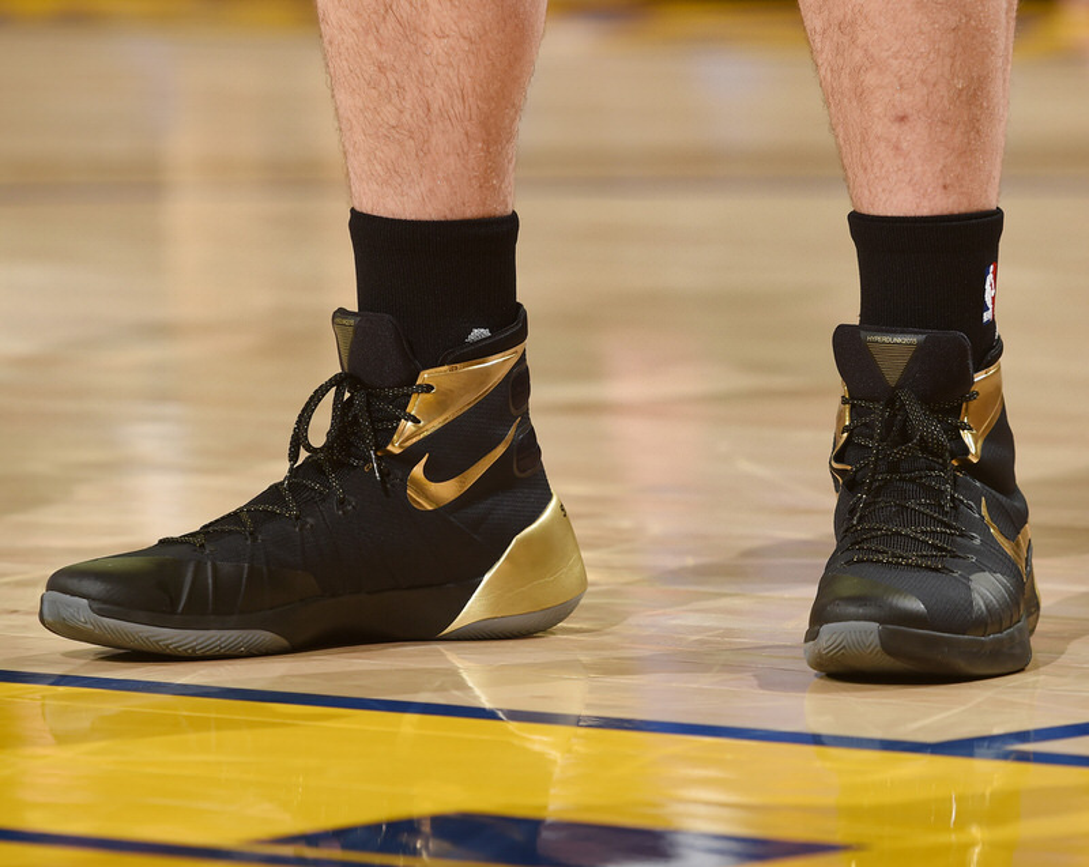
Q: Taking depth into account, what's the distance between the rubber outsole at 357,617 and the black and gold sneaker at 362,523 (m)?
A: 0.06 m.
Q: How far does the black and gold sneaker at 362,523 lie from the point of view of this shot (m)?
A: 1.83 m.
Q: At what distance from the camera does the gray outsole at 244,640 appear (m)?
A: 1.78 m.
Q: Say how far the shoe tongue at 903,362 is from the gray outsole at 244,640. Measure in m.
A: 0.42 m.
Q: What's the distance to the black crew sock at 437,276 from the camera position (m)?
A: 1.85 m.
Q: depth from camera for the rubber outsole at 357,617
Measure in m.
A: 1.82 m.
